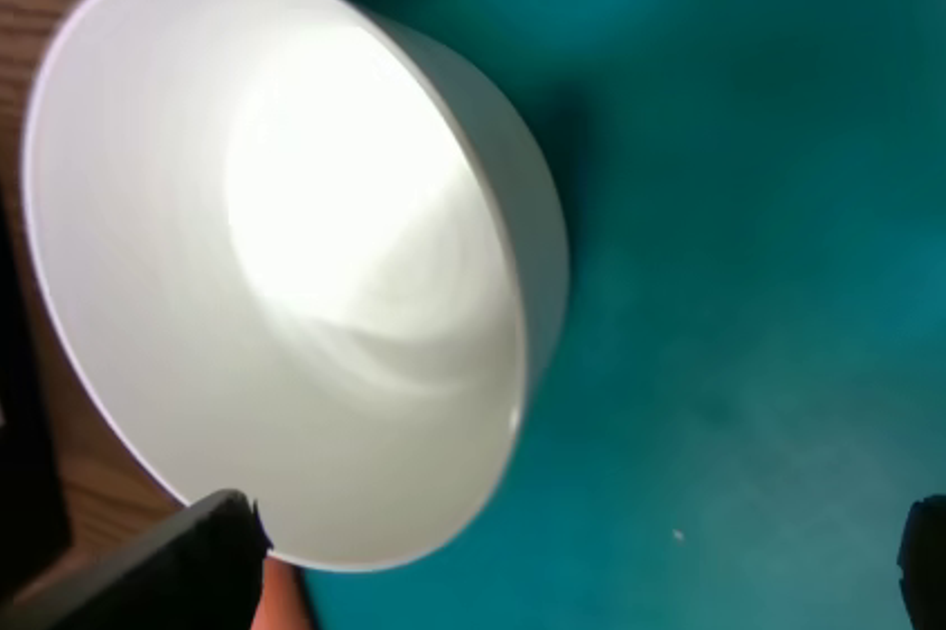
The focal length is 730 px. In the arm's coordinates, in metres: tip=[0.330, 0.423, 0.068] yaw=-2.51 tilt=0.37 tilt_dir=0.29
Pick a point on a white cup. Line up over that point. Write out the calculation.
White cup: pixel (297, 214)
Going straight down, the gripper lands at: (692, 337)
Gap right in the picture ≈ -0.097 m
Gap up in the picture ≈ 0.021 m
Picture right, in the arm's axes = (cos(yaw), sin(yaw)) = (cos(-2.51), sin(-2.51)) = (-0.807, -0.590)
Picture up, in the arm's axes = (-sin(yaw), cos(yaw)) = (0.590, -0.807)
Move = gap right × picture right + gap up × picture up = -0.097 × (-0.807, -0.590) + 0.021 × (0.590, -0.807) = (0.091, 0.040) m
New position = tip + move = (0.330, 0.423) + (0.091, 0.040) = (0.421, 0.463) m
Length of the move = √(0.091² + 0.040²) = 0.099 m
Lined up already (within 0.02 m)? 0.099 ≥ 0.02, so no
